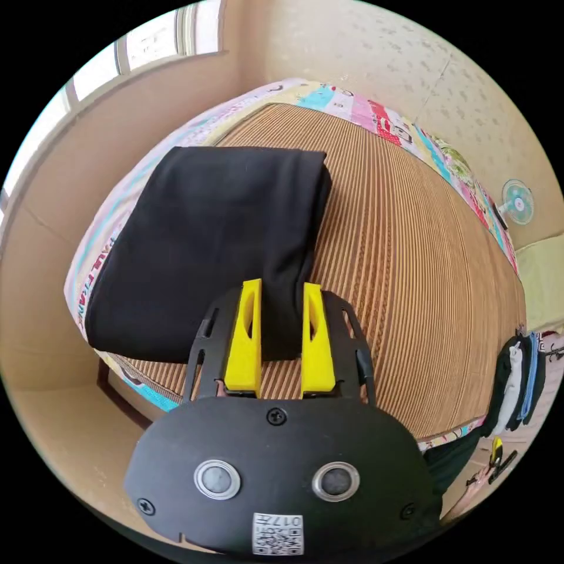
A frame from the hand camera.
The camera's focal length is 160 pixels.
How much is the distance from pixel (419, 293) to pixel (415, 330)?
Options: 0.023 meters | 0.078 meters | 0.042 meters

0.042 meters

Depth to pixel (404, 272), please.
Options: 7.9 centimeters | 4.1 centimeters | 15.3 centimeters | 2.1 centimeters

15.3 centimeters

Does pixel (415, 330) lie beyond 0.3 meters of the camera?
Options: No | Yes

No

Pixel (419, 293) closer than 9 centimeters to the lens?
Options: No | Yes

No

